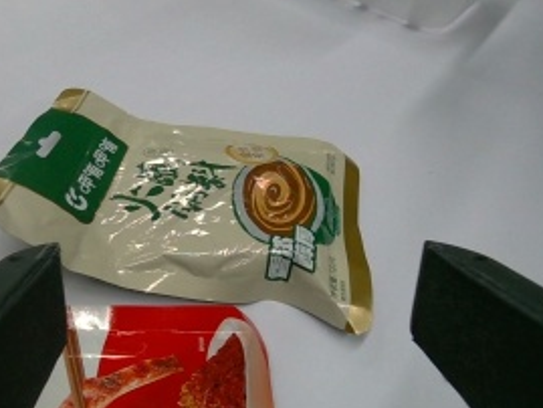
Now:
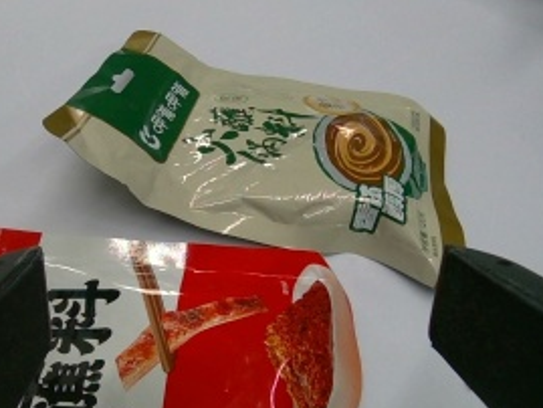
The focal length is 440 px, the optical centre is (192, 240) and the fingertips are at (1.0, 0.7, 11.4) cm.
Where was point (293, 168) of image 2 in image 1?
[213, 222]
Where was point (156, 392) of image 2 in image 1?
out of view
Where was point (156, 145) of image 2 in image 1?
[83, 205]
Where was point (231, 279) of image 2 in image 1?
[151, 339]
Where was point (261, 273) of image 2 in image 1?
[180, 330]
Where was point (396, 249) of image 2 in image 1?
[309, 294]
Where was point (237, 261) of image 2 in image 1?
[157, 320]
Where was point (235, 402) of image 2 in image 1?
out of view
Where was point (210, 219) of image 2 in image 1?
[134, 278]
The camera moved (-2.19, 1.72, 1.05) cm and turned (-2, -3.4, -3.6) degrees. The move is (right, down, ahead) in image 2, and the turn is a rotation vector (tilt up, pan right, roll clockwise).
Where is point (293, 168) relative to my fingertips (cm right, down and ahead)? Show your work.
In image 1: (213, 222)
Lens distortion: small
With the camera's turn undone = (213, 222) rotated by (2, 3.4, 3.6) degrees = (241, 209)
Disparity in x = 241 - 293 = -52 px
Pixels from centre = 241 - 192 = 49 px
Depth = (focal length * move right - pixels from centre * move ahead) / disparity = (440 * (-2.19) - 49 * 1.05) / (-52) = (-963.6 - 51.45) / (-52) = -1015.05 / (-52) = 19.5 cm
Right of the camera = (x - centre x) * depth / focal length = (293 - 192) * 19.5 / 440 = 4.5 cm
Down from the camera = (y - centre y) * depth / focal length = (168 - 240) * 19.5 / 440 = -3.2 cm
From the fingertips = (right, down, depth) - fingertips = (4.5, -3.2, 19.5) - (1.0, 0.7, 11.4) = (3.5, -3.9, 8.1) cm
Between the fingers? no
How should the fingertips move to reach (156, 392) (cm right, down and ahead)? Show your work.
In image 1: out of view, so can't triangulate
Depth ≈ 12.9 cm
Right of the camera = (x - centre x) * depth / focal length = (156 - 192) * 12.9 / 440 = -1.1 cm
Down from the camera = (y - centre y) * depth / focal length = (392 - 240) * 12.9 / 440 = 4.5 cm
From the fingertips = (right, down, depth) - fingertips = (-1.1, 4.5, 12.9) - (1.0, 0.7, 11.4) = (-2.1, 3.8, 1.5) cm
Between the fingers? no
